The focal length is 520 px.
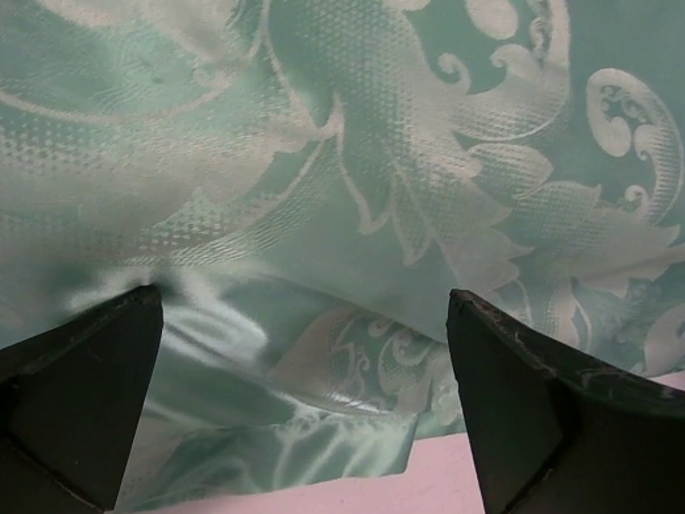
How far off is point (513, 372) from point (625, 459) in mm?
36

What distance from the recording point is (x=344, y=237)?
16.0cm

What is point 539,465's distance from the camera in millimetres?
89

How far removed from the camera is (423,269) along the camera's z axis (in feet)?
0.607

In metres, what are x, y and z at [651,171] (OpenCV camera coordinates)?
(0.134, -0.037, 0.228)

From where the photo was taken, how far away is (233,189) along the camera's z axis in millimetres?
139

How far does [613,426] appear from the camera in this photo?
6.6 cm

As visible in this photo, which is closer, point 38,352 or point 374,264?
point 38,352

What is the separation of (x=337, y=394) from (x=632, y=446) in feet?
0.536

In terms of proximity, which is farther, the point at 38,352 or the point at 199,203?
the point at 199,203

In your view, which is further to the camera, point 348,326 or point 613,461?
point 348,326

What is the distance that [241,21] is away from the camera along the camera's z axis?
13.0 cm

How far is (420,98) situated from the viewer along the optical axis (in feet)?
0.533

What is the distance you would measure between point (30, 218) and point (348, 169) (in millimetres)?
86

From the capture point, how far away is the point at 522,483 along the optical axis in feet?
0.315

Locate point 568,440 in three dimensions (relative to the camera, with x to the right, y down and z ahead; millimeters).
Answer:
(33, 27, 78)

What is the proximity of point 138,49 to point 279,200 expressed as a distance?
0.173ft

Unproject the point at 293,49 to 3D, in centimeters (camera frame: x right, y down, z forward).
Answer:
(-1.3, -5.6, 13.8)

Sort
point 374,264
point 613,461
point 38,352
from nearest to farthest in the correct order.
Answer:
point 613,461 → point 38,352 → point 374,264

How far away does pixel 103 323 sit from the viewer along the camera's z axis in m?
0.111

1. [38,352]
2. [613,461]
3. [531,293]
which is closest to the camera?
[613,461]

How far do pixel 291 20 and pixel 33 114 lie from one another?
0.228 feet

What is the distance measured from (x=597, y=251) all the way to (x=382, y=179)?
4.78 inches
